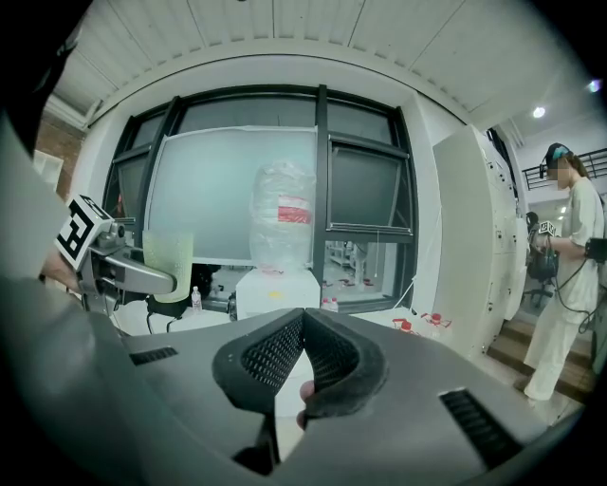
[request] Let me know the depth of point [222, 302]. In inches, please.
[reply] Point [222, 302] sits about 43.3 inches away.
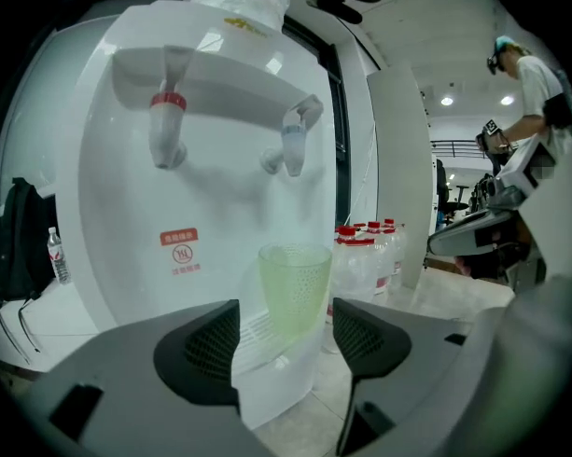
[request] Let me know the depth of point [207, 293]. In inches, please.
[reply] Point [207, 293] sits about 4.9 inches away.
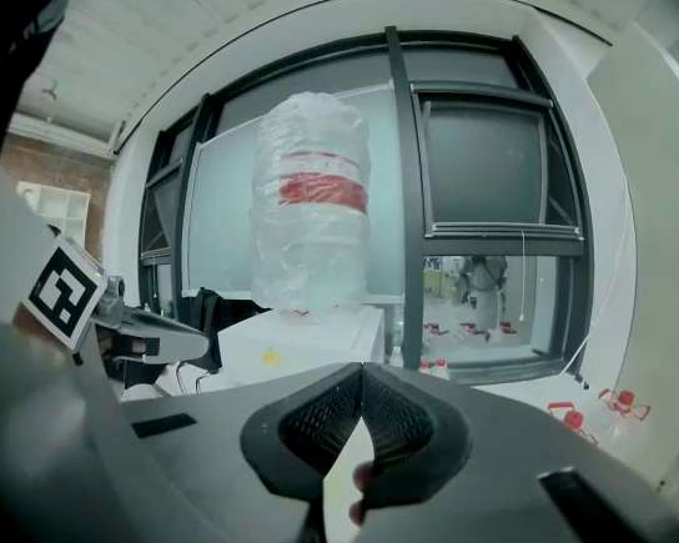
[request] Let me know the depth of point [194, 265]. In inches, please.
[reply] Point [194, 265] sits about 52.1 inches away.
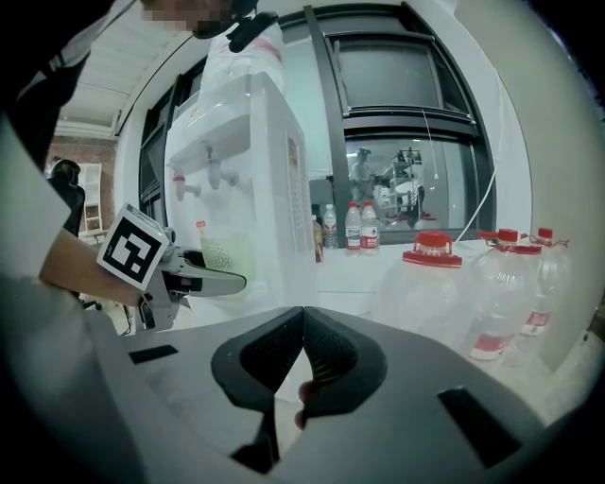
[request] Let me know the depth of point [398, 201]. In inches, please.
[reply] Point [398, 201] sits about 30.6 inches away.
